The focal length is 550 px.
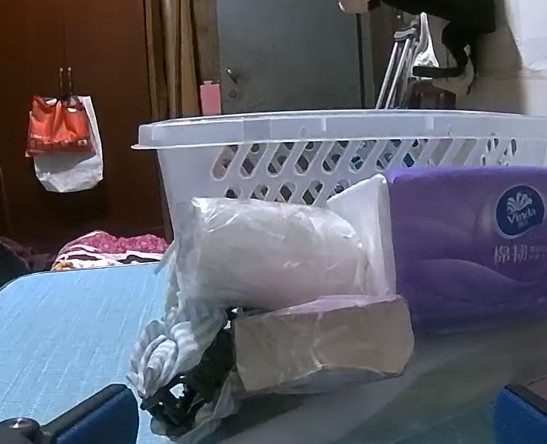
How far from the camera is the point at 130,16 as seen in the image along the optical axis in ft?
7.704

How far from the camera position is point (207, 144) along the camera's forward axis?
1.024 feet

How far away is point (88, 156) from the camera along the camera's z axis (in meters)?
2.397

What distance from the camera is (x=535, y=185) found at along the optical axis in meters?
0.218

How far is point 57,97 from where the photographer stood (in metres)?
2.384

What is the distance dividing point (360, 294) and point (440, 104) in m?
1.687

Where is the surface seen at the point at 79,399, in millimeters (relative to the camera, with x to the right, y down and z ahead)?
(-103, 91, 264)

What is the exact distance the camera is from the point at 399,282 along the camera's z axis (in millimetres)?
204

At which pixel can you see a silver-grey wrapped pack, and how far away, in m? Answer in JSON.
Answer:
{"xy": [321, 347], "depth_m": 0.180}

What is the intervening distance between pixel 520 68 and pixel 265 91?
1651 millimetres

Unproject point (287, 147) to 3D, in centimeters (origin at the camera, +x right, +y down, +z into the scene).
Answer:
(0.8, -4.3, 31.7)

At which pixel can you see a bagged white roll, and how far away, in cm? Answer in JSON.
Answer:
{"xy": [270, 251], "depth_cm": 20.7}

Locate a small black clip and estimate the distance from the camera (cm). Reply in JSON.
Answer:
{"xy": [182, 398], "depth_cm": 19.7}

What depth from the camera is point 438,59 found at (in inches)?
60.12

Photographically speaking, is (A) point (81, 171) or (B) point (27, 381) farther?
(A) point (81, 171)

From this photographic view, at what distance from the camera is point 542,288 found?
0.214 meters

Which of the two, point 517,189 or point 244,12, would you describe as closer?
point 517,189

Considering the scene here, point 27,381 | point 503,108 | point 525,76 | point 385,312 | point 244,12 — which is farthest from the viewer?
point 244,12

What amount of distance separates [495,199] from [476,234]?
1.7cm

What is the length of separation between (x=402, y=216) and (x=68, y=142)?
7.807 ft
